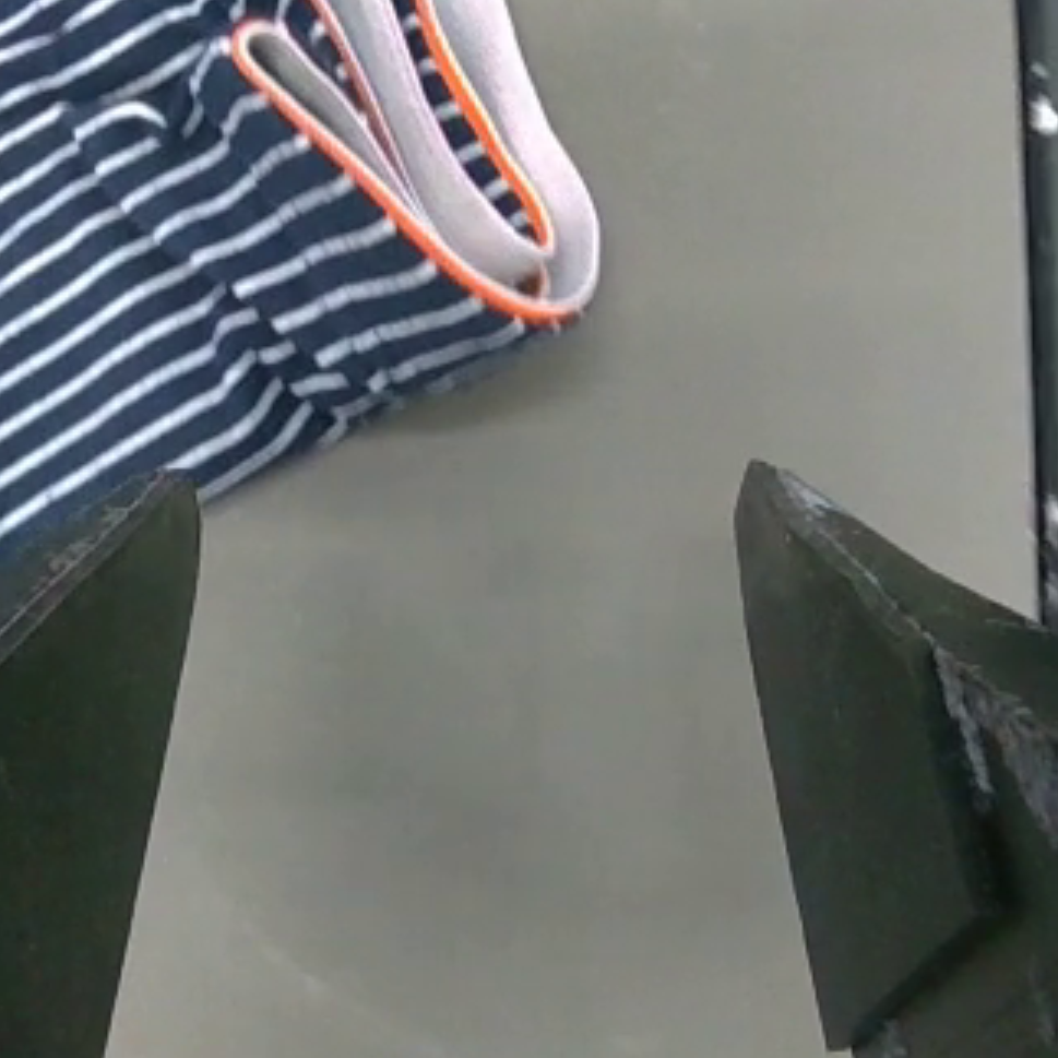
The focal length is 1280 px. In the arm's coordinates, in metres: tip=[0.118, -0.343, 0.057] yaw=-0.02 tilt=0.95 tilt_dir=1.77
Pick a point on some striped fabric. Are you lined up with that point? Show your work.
Striped fabric: at (207, 188)
Going straight down, the gripper lands at: (549, 480)
Gap right in the image ≈ -0.039 m
Gap up in the image ≈ 0.040 m
Image right, in the arm's axes = (cos(yaw), sin(yaw)) = (cos(-0.02), sin(-0.02)) = (1.000, -0.020)
Image up, in the arm's axes = (-sin(yaw), cos(yaw)) = (0.020, 1.000)
Move = gap right · image right + gap up · image up = -0.039 · (1.000, -0.020) + 0.040 · (0.020, 1.000) = (-0.038, 0.041) m
New position = tip + move = (0.118, -0.343) + (-0.038, 0.041) = (0.080, -0.302) m
Distance to move = √((-0.038)² + 0.041²) = 0.056 m
Lined up (within 0.02 m)? 0.056 ≥ 0.02, so no
